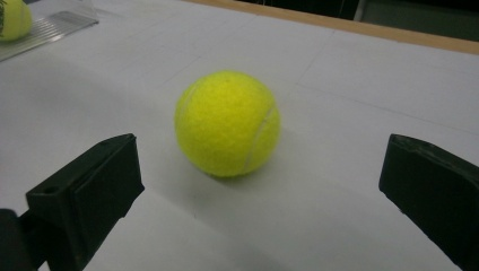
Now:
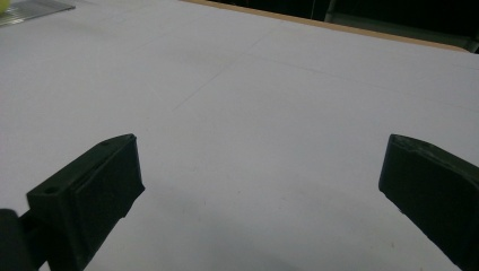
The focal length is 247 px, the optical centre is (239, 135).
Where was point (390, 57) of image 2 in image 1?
out of view
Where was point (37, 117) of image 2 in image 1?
hidden
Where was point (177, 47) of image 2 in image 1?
hidden
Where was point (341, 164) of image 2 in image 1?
out of view
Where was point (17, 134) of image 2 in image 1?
hidden
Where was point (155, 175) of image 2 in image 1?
out of view
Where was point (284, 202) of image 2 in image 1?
out of view
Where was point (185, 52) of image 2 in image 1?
hidden
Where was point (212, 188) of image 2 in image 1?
out of view
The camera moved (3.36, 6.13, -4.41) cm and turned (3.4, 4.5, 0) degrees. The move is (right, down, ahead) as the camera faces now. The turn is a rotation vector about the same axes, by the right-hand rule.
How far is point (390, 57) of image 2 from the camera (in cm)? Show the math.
Same point in image 1: out of view, so can't triangulate
Estimated depth ~ 31.0 cm
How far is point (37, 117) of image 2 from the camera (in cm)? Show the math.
Same point in image 1: hidden, so can't triangulate
Estimated depth ~ 19.7 cm
